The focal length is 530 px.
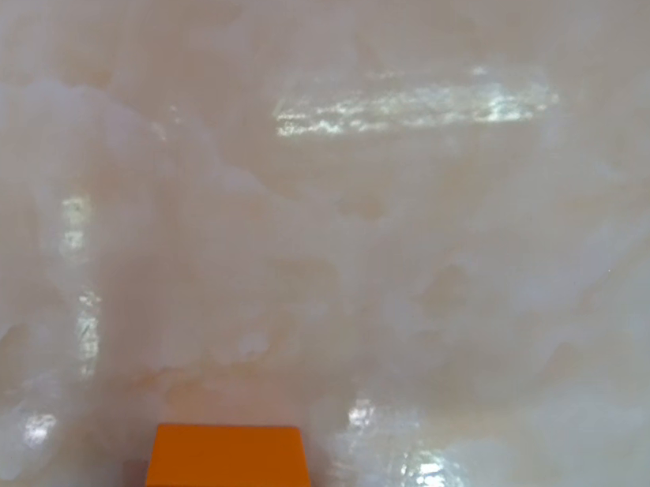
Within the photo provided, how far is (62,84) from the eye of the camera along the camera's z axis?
0.309 ft

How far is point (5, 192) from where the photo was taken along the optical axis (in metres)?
0.096

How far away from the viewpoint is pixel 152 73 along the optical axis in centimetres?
9.7

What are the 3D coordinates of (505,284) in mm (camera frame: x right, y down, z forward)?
(35, 8, 120)

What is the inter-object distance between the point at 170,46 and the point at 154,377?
2.49 inches

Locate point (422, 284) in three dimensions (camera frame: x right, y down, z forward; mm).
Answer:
(19, 8, 117)

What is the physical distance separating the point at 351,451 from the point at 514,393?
3.7cm

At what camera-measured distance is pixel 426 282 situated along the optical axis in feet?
0.384

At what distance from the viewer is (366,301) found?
0.379ft

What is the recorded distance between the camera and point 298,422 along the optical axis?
11.9cm

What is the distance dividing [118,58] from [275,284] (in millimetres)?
51

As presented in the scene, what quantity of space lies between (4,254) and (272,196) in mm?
56

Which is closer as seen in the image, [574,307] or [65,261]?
[65,261]

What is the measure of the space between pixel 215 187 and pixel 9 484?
0.082 metres

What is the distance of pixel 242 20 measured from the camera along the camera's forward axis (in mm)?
99

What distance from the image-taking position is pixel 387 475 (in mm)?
126

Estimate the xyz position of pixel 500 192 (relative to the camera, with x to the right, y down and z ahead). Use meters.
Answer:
(0.032, -0.009, 0.116)

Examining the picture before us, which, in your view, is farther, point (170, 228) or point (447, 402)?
point (447, 402)

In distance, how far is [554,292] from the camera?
0.123 m

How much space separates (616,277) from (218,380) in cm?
8.4

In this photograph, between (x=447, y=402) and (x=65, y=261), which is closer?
(x=65, y=261)
